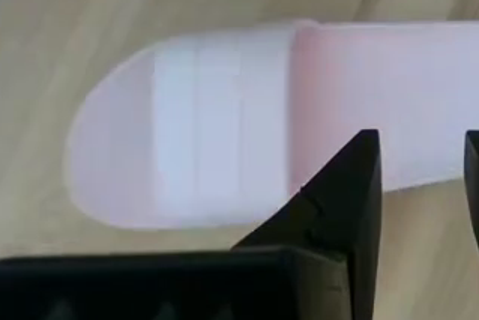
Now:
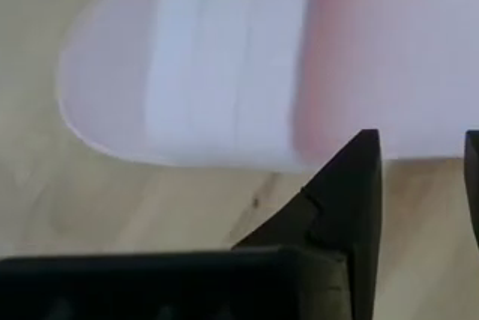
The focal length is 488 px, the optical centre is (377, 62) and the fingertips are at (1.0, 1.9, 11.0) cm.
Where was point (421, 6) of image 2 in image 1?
[376, 67]
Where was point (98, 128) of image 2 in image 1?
[107, 206]
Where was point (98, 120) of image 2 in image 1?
[107, 199]
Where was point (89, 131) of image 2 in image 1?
[97, 210]
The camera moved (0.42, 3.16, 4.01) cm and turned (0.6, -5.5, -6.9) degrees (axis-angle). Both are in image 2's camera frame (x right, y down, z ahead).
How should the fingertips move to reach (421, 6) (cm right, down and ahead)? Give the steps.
Match in image 1: (376, 67)
Lens distortion: small
Corrected for the turn = (376, 67) rotated by (-0.6, 5.5, 6.9) degrees = (422, 75)
Parallax in y = 75 - 6 = 69 px
Pixels from centre = 75 - 62 = 13 px
Depth = (focal length * move down - pixels from centre * move ahead) / parallax = (488 * 3.16 - 13 * 4.01) / 69 = (1542.08 - 52.13) / 69 = 1489.95 / 69 = 21.6 cm
Right of the camera = (x - centre x) * depth / focal length = (421 - 377) * 21.6 / 488 = 1.9 cm
Down from the camera = (y - centre y) * depth / focal length = (6 - 62) * 21.6 / 488 = -2.5 cm
From the fingertips = (right, down, depth) - fingertips = (1.9, -2.5, 21.6) - (1.0, 1.9, 11.0) = (0.9, -4.4, 10.6) cm
If I closed now, would that point be between the fingertips? no
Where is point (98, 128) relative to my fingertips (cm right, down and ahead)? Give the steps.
Match in image 1: (107, 206)
Lens distortion: small
Corrected for the turn = (107, 206) rotated by (-0.6, 5.5, 6.9) degrees = (150, 175)
Parallax in x = 150 - 98 = 52 px
Pixels from centre = 150 - 377 = -227 px
Depth = (focal length * move right - pixels from centre * move ahead) / parallax = (488 * 0.42 - (-227) * 4.01) / 52 = (204.96 - (-910.27)) / 52 = 1115.23 / 52 = 21.4 cm
Right of the camera: about -12.4 cm
Down from the camera: about 2.9 cm
From the fingertips = (right, down, depth) - fingertips = (-12.4, 2.9, 21.4) - (1.0, 1.9, 11.0) = (-13.4, 1.0, 10.4) cm
If I closed now, would that point be between the fingertips? no
